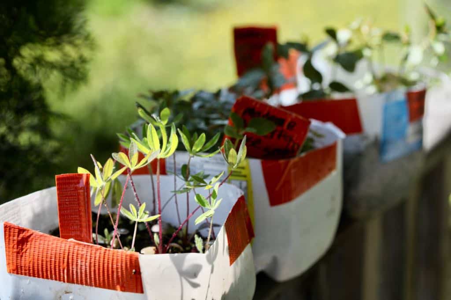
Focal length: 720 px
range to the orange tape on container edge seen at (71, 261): 0.505 m.
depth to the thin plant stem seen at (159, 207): 0.566 m.
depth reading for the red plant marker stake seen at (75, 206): 0.532 m.
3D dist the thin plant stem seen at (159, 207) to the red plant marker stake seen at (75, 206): 0.068 m.
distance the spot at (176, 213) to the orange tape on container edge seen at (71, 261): 0.154 m.
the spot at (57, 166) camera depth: 0.754 m.
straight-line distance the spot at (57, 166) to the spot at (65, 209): 0.233 m.
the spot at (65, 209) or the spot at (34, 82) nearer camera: The spot at (65, 209).
